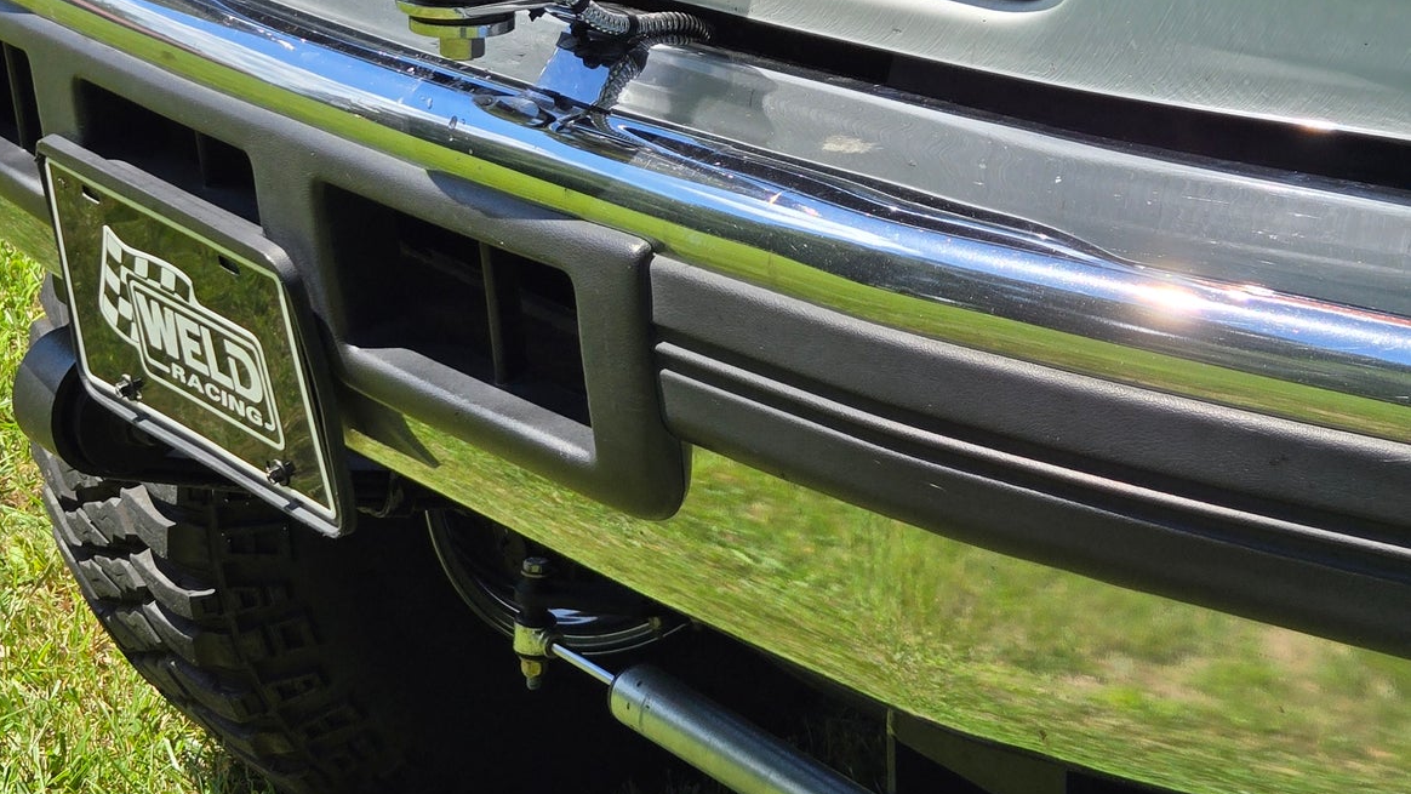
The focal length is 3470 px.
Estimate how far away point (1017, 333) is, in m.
1.57
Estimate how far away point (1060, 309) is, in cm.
155.7
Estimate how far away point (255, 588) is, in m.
2.35
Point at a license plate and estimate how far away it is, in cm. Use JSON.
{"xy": [195, 332], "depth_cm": 198.5}
